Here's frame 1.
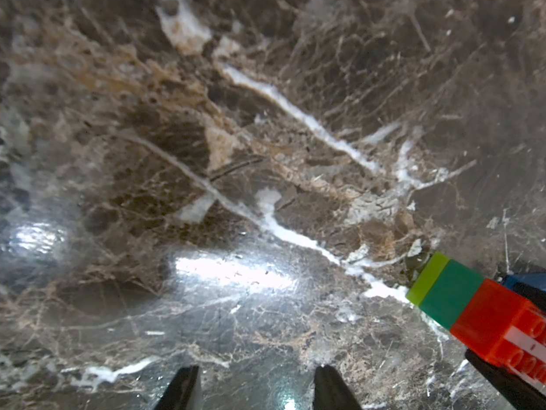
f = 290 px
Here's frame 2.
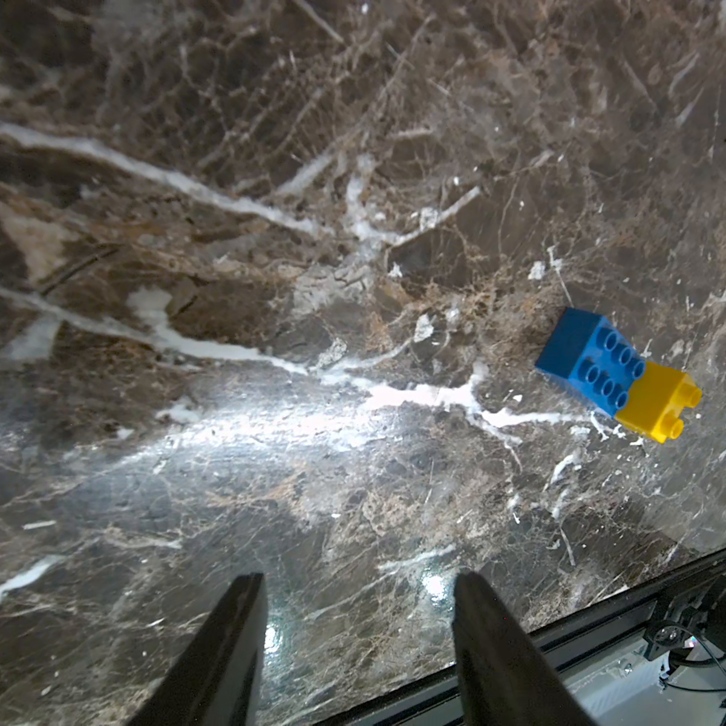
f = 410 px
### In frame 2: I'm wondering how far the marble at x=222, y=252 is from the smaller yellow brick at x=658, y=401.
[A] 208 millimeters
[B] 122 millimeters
A

